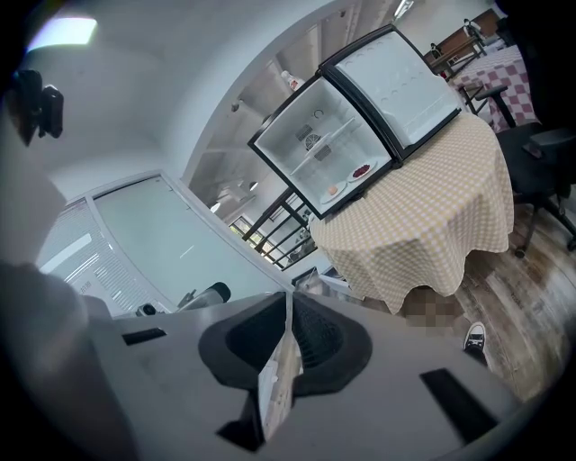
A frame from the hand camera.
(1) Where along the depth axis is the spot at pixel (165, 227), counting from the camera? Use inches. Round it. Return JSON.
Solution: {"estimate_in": 48}
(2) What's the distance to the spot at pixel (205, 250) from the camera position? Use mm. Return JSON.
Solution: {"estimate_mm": 1456}
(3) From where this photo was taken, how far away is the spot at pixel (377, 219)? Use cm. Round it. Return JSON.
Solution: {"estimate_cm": 39}
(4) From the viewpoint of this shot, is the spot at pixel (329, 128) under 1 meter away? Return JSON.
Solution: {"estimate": true}
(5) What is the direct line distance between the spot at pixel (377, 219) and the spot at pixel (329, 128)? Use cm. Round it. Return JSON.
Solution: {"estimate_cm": 53}
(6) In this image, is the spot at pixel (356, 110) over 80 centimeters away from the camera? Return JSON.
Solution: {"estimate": false}
